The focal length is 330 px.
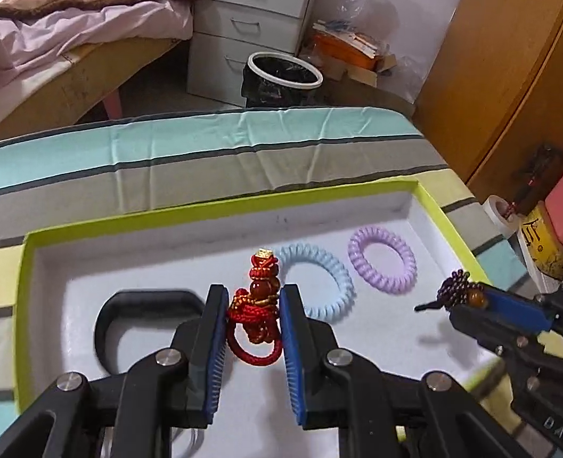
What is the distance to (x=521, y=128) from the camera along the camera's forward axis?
2.208ft

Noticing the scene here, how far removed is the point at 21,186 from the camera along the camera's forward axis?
0.19 metres

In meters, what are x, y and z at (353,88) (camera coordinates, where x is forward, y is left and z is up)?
(1.289, -0.317, 0.594)

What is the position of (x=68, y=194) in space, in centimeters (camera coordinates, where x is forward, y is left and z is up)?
(19.9, 15.3, 2.3)

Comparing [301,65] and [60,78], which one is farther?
[301,65]

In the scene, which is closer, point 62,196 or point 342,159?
point 62,196

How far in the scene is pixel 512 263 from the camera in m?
0.27

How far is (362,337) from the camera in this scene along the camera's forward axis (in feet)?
0.62

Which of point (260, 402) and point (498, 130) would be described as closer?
point (260, 402)

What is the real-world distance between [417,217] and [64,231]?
0.25 m

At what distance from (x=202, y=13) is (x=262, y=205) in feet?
3.48

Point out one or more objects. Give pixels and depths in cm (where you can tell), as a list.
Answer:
- white tray (164,250): 19.3 cm
- red knotted-cord charm (257,306)

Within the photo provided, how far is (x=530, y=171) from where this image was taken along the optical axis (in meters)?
0.74

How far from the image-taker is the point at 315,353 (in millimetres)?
86

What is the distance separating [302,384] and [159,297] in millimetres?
104

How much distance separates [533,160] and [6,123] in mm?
1273

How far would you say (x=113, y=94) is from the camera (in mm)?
866

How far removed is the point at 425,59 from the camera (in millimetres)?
1312
